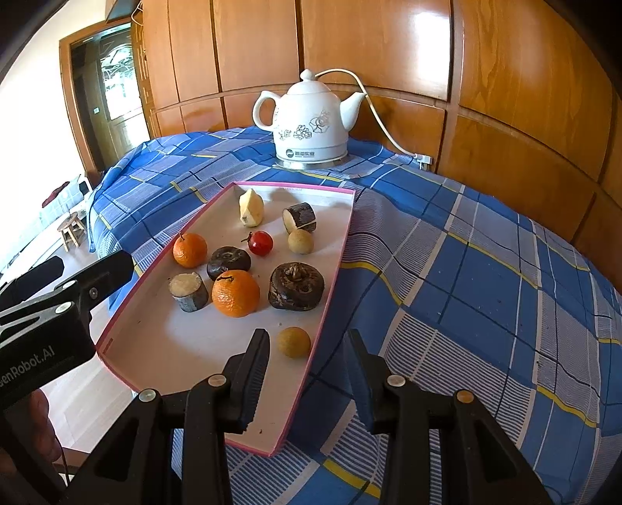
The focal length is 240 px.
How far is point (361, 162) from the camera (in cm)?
45.0
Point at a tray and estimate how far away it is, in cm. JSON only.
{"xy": [155, 311], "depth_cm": 21.0}
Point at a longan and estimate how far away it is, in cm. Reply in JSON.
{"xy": [300, 241], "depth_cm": 24.1}
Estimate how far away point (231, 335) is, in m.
0.192
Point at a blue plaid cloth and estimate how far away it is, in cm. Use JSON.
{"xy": [467, 272], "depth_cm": 23.9}
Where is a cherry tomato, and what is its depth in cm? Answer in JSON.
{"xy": [260, 243], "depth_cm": 24.3}
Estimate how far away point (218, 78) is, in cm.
61.5
